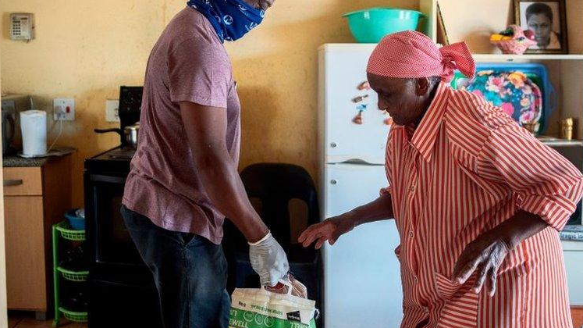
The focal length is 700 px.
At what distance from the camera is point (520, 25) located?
3.33 metres

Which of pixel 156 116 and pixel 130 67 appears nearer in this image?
pixel 156 116

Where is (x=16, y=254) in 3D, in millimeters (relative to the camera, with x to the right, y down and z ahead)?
(-1334, 441, 3472)

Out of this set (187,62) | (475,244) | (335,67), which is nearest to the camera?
(475,244)

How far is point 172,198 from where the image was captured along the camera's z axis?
1.81 m

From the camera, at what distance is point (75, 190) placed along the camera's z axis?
374 centimetres

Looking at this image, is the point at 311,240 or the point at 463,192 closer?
the point at 463,192

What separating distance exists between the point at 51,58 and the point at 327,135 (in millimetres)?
1552

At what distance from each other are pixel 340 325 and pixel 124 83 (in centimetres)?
162

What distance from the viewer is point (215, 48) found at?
176 cm

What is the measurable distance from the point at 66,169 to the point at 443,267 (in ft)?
8.76

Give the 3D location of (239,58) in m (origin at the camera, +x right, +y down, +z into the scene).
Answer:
(-0.26, -0.53, 3.52)

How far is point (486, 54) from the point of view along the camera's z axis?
3304 mm

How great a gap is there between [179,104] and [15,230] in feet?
6.83

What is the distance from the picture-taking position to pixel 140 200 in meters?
1.83

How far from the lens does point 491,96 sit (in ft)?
11.2

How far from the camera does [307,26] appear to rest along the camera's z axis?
3.49 m

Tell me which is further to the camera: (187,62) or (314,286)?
(314,286)

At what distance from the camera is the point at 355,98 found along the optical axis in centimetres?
300

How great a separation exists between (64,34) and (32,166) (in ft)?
2.33

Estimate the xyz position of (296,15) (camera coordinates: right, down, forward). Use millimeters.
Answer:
(27, -742, 3481)

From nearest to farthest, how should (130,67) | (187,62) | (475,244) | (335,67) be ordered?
(475,244)
(187,62)
(335,67)
(130,67)

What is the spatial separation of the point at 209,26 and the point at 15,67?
86.5 inches
